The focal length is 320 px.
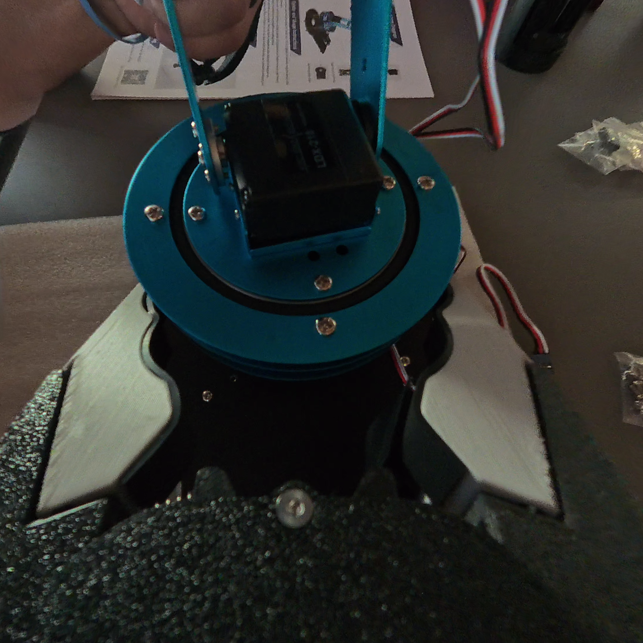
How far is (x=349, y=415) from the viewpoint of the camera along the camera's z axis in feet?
0.53

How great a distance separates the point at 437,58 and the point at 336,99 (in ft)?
0.88

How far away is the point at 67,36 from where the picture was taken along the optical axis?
0.21m

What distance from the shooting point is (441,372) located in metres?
0.09

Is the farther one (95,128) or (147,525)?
(95,128)

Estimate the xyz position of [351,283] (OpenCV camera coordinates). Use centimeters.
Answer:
(0.9, -1.3, 10.4)

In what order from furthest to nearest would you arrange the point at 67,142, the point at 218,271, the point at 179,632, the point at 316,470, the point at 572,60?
the point at 572,60 > the point at 67,142 > the point at 316,470 > the point at 218,271 > the point at 179,632

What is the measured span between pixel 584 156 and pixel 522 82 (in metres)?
0.09

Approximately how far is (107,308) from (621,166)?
14.36 inches

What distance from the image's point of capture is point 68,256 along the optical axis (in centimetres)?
18.7

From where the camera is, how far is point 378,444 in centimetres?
15.8

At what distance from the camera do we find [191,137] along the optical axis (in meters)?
0.12

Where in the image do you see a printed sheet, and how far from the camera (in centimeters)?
(288, 34), 28.6 centimeters

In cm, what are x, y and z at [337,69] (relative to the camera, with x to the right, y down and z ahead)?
(1.3, -22.3, 27.3)

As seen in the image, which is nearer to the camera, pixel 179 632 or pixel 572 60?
pixel 179 632

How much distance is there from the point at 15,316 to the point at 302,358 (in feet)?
0.61

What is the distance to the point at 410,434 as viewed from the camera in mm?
78

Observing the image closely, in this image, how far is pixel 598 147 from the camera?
249 millimetres
